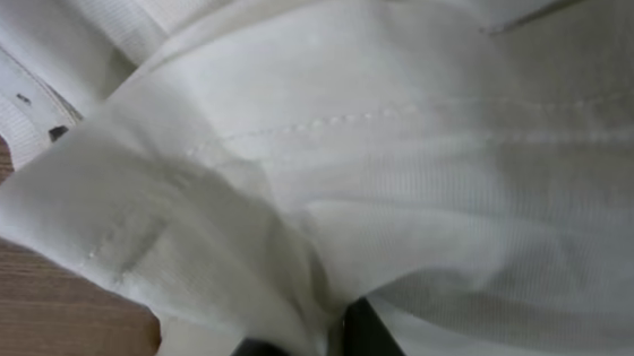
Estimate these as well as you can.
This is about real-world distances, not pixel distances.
the spot at (395, 22)–the spot at (143, 124) distance: 5.9 centimetres
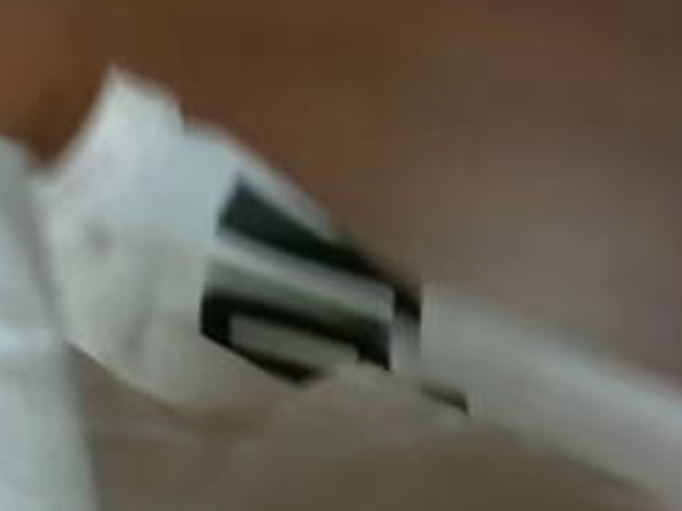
the spot at (374, 321)–the spot at (220, 259) distance: 6.9 centimetres
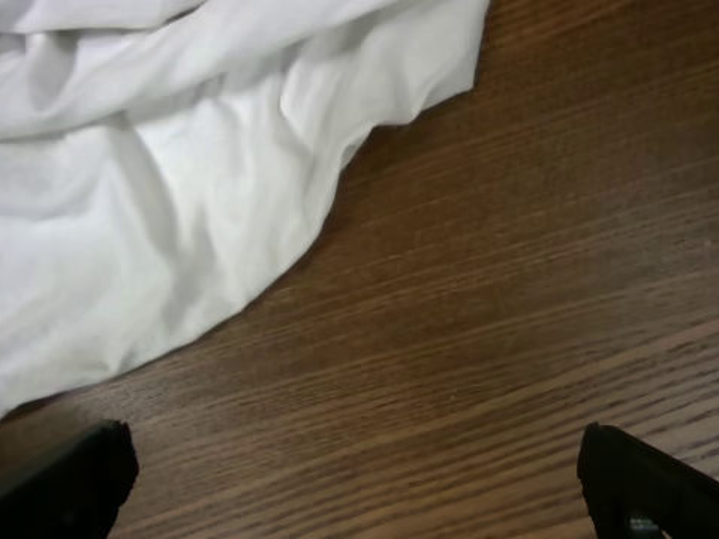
the spot at (569, 181)–the spot at (42, 319) distance: 21.4 centimetres
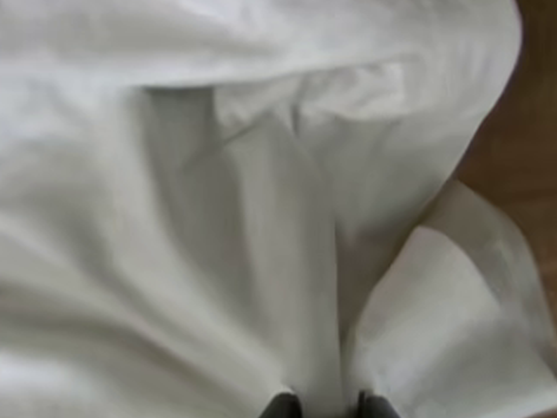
the spot at (391, 221)–the spot at (87, 408) distance: 15.2 centimetres
